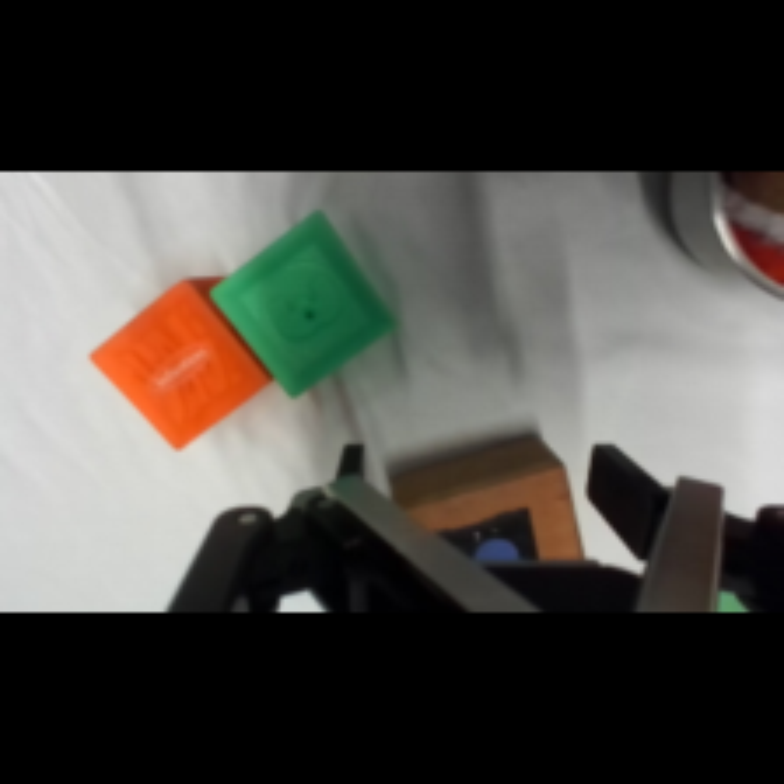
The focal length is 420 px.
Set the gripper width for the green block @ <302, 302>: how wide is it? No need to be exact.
5 cm

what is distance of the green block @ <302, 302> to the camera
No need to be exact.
Close to 16 cm.

